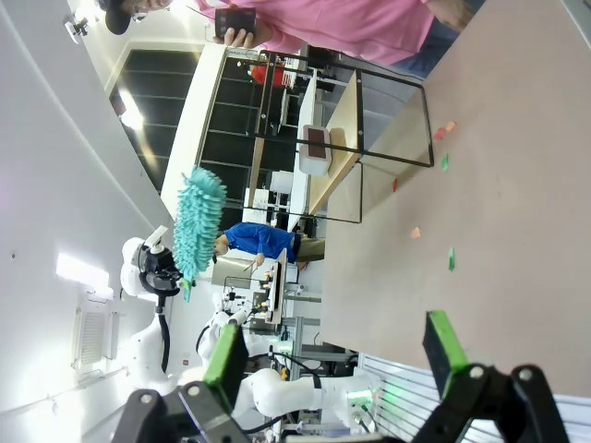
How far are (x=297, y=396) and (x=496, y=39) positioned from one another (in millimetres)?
1004

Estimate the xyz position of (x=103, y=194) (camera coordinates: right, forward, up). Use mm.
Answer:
(-1694, 2756, 331)

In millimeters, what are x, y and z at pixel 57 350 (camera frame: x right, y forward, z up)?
(-1812, 2076, -941)

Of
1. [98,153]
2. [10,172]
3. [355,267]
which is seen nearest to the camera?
[355,267]

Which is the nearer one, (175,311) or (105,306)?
(105,306)

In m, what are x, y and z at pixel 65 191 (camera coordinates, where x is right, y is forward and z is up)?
(-1.673, 2.119, 0.291)

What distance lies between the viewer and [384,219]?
2.521 ft

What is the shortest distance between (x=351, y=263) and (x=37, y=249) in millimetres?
2078

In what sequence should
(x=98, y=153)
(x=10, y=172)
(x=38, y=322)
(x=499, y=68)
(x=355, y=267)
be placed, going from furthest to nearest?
(x=98, y=153)
(x=38, y=322)
(x=10, y=172)
(x=355, y=267)
(x=499, y=68)

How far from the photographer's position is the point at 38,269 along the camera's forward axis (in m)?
1.862

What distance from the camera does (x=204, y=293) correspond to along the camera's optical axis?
4679 mm

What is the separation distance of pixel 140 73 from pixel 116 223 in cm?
255.0

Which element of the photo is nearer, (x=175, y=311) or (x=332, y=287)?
(x=332, y=287)

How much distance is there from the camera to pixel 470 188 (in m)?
0.440

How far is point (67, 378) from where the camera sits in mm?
2196

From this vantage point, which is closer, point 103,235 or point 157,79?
point 103,235

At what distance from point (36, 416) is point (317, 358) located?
2132 millimetres

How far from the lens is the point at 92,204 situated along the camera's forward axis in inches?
101.31

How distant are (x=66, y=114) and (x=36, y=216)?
0.750 meters

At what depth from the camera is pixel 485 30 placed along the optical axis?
38.6 cm

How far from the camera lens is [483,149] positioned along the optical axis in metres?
0.410

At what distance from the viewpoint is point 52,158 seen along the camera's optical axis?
1.874 metres

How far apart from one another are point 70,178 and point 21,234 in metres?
0.673
